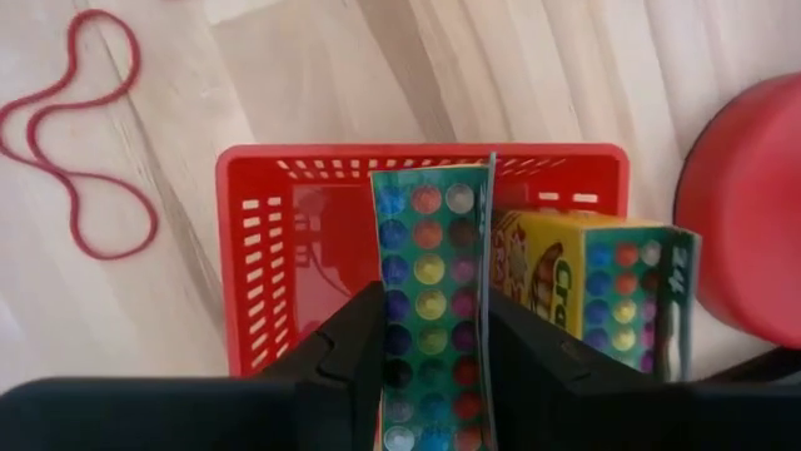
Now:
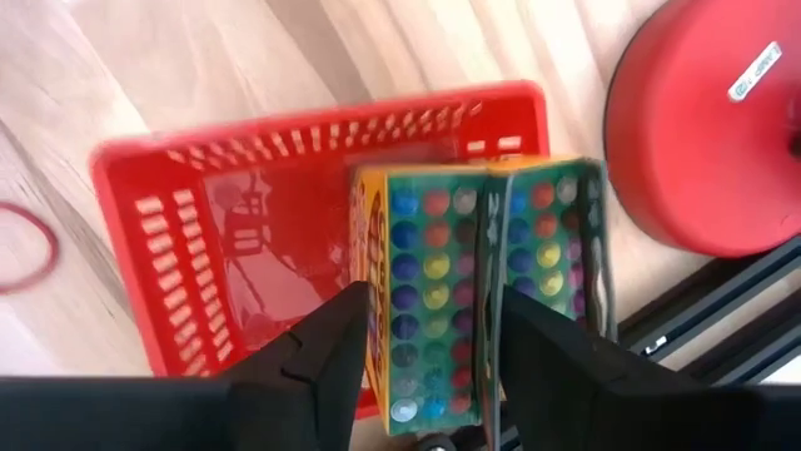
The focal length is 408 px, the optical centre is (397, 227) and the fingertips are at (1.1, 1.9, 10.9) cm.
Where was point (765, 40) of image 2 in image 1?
out of view
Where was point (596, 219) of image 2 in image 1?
[677, 286]
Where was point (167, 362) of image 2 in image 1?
[241, 351]
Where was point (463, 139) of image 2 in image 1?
[535, 188]
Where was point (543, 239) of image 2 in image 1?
[622, 296]
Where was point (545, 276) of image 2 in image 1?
[618, 331]
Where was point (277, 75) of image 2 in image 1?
[372, 103]
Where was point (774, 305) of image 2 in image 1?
out of view
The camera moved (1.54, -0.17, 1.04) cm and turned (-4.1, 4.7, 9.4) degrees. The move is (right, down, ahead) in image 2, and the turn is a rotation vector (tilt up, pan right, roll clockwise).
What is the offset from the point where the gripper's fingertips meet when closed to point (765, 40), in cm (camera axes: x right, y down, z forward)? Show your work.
Match in image 1: out of view, so can't triangulate
Estimated depth ≈ 19.1 cm
Right of the camera ≈ 17.4 cm
Down from the camera ≈ -8.8 cm
Offset = (right, down, depth) − fingertips = (17.4, -8.8, 19.1) − (1.1, 1.9, 10.9) = (16.3, -10.7, 8.2) cm
Between the fingers? no
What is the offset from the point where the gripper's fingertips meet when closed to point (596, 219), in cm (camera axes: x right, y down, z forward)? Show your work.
Match in image 1: (677, 286)
Lens distortion: small
With the camera's turn undone = (677, 286) rotated by (4.1, -4.7, -9.4) degrees = (633, 213)
Parallax in x = 633 − 596 = 37 px
Pixels from centre = 633 − 397 = 236 px
Depth = (focal length × move right − pixels from centre × move ahead) / parallax = (408 × 1.54 − 236 × 1.04) / 37 = (628.32 − 245.44) / 37 = 382.88 / 37 = 10.3 cm
Right of the camera = (x − centre x) × depth / focal length = (596 − 397) × 10.3 / 408 = 5.0 cm
Down from the camera = (y − centre y) × depth / focal length = (219 − 227) × 10.3 / 408 = -0.2 cm
Offset = (right, down, depth) − fingertips = (5.0, -0.2, 10.3) − (1.1, 1.9, 10.9) = (3.9, -2.1, -0.6) cm
Between the fingers? no
